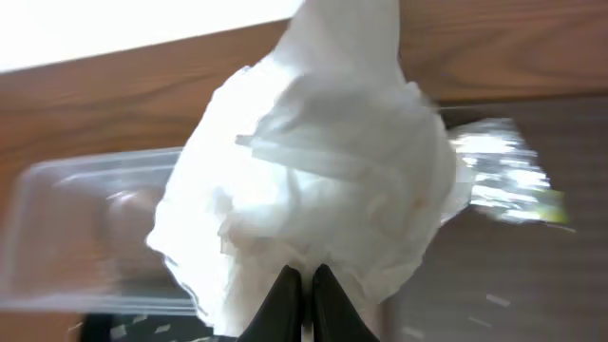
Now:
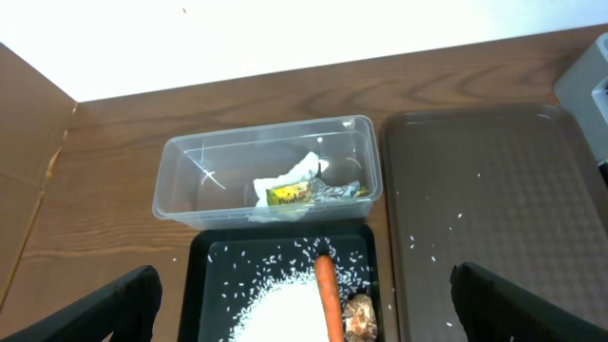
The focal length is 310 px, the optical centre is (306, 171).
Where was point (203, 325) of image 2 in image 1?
out of view
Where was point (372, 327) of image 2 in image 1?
out of view
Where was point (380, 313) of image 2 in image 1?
out of view
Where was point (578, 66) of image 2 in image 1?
out of view
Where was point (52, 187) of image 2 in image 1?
out of view
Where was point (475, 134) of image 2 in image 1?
[541, 149]
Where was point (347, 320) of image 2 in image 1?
out of view
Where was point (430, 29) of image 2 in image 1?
out of view
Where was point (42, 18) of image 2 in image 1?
out of view
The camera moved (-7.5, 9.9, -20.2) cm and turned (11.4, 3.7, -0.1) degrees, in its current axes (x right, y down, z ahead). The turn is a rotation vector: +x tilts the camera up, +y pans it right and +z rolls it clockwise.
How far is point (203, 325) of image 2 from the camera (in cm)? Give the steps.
In image 1: out of view, so can't triangulate
Depth by eye ≈ 44.1 cm
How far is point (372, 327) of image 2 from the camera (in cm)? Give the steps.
In image 1: out of view, so can't triangulate
Depth by eye ≈ 39.1 cm
